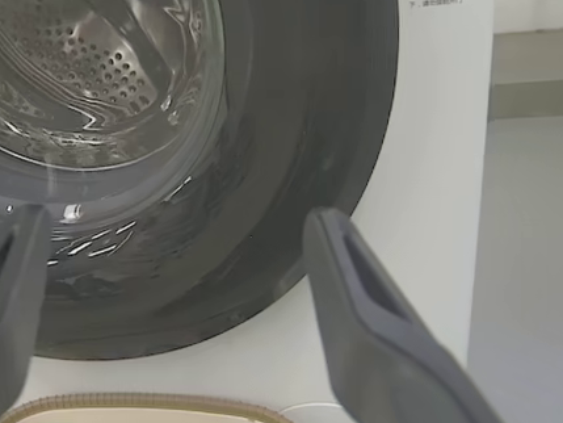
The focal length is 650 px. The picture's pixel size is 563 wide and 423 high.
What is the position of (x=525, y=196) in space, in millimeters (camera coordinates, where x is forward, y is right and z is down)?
(1031, 349, -26)

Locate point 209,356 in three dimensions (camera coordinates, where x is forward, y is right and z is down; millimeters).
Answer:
(528, -60, 115)

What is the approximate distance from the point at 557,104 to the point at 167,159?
101.5cm

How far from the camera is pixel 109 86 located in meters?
0.44

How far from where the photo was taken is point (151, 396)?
55.4 cm

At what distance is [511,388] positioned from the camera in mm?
741

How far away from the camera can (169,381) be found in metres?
0.55

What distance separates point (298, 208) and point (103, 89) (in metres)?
0.17

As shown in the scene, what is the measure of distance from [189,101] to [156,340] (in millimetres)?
170

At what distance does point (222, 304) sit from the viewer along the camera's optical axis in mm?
435

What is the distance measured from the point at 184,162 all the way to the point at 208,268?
2.82 inches

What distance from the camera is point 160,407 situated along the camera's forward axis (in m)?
0.55

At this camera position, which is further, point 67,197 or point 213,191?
point 67,197

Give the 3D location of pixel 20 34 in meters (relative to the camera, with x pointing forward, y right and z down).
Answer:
(0.422, -0.185, -0.124)

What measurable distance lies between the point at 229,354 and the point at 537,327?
42.9 cm

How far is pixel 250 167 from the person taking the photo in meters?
0.39

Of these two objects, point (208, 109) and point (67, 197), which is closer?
point (208, 109)

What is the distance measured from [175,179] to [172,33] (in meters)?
0.10

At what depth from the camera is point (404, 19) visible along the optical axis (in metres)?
0.37

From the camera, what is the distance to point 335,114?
1.155 ft
